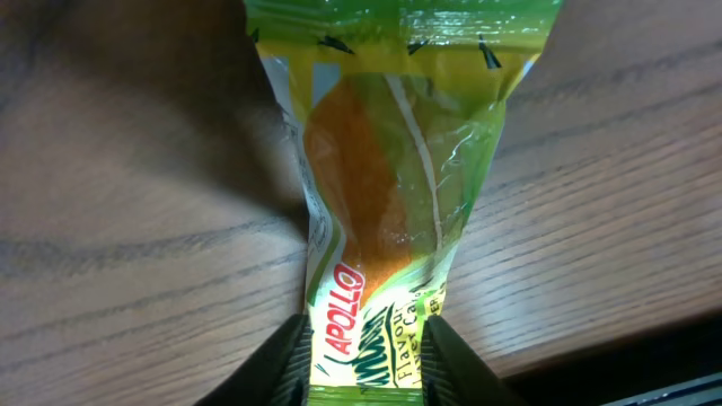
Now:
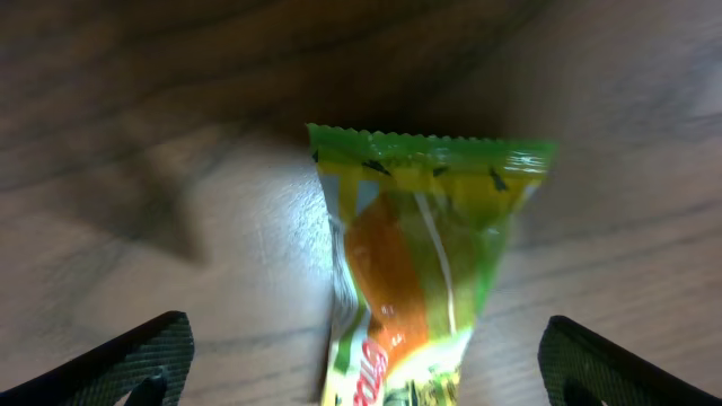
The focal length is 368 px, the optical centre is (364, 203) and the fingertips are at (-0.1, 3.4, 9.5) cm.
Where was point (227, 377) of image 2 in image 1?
[169, 284]
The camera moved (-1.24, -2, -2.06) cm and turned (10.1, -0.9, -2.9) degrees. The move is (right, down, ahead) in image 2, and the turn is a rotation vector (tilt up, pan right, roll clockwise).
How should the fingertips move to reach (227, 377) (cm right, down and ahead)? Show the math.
Match in image 1: (169, 284)
Lens distortion: small
Corrected for the turn = (169, 284) rotated by (-10.1, 0.9, 2.9) degrees = (160, 344)
Disparity in x = 160 - 227 = -67 px
Pixels from centre = 160 - 364 = -204 px
Depth = (focal length · move right - pixels from centre · move ahead) / disparity = (368 · (-1.24) - (-204) · (-2.06)) / (-67) = (-456.32 - 420.24) / (-67) = -876.56 / (-67) = 13.1 cm
Right of the camera = (x - centre x) · depth / focal length = (227 - 364) · 13.1 / 368 = -4.9 cm
Down from the camera = (y - centre y) · depth / focal length = (377 - 203) · 13.1 / 368 = 6.2 cm
From the fingertips = (right, down, depth) - fingertips = (-4.9, 6.2, 13.1) - (-0.1, 3.4, 9.5) = (-4.8, 2.8, 3.6) cm
Between the fingers? no
